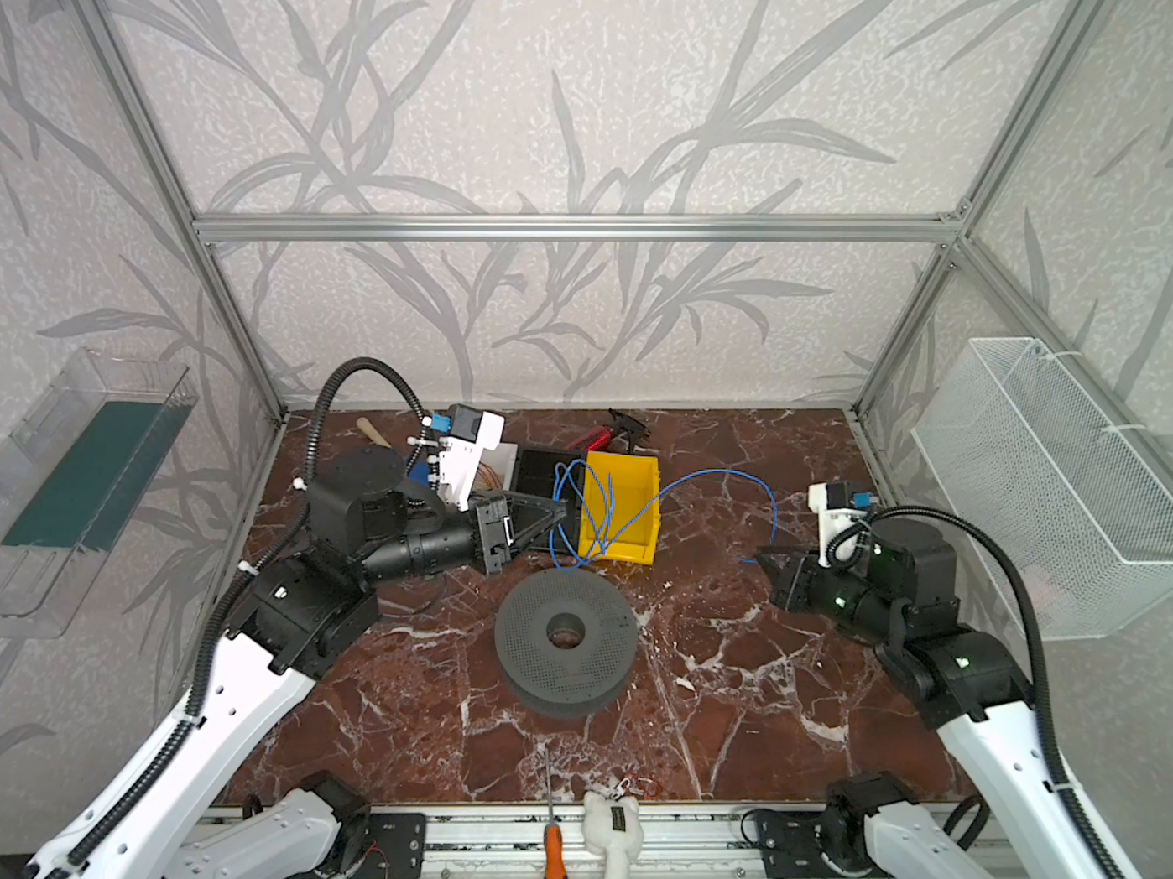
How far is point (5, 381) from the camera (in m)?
0.66
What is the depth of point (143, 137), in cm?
83.6
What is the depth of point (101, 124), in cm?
79.5
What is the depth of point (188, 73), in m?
0.81
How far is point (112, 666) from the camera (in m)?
0.82
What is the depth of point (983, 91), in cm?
83.9
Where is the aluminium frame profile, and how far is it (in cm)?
(210, 230), 95.7 cm
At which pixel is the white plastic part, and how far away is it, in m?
(612, 826), 0.736 m
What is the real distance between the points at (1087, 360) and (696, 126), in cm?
59.1
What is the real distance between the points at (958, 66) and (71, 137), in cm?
112.9
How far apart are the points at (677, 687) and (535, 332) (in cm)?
65.5
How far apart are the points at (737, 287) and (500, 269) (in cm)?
41.3
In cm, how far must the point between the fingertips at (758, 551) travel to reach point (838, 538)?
12.7
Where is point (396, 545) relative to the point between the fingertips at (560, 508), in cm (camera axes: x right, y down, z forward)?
-13.7, 2.4, -8.6
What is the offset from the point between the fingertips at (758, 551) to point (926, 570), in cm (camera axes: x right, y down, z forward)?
6.6, -1.6, -22.2
